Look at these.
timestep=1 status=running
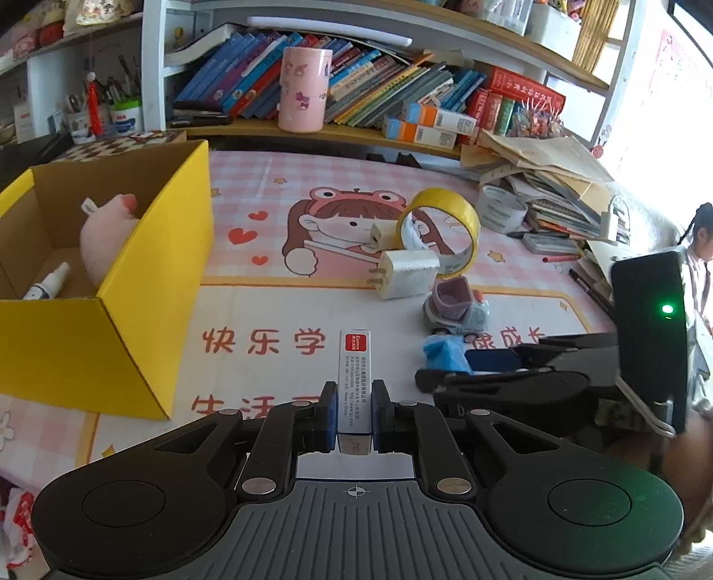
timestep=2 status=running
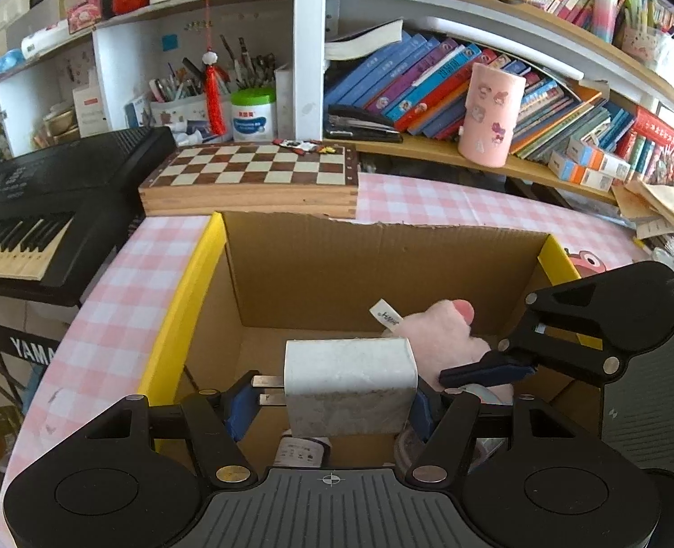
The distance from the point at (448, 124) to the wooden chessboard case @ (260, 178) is 0.345 metres.
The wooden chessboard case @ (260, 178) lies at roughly 0.383 metres from the camera.
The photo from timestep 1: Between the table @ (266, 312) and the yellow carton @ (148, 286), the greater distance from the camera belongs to the table.
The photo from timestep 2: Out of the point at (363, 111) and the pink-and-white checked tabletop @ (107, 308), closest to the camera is the pink-and-white checked tabletop @ (107, 308).
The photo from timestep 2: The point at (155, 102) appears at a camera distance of 0.564 metres.
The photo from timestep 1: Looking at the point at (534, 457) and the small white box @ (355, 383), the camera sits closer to the point at (534, 457).
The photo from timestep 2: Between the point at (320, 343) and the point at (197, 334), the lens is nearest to the point at (320, 343).
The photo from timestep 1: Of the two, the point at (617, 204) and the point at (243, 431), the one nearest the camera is the point at (243, 431).
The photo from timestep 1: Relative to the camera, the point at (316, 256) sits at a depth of 0.342 metres.
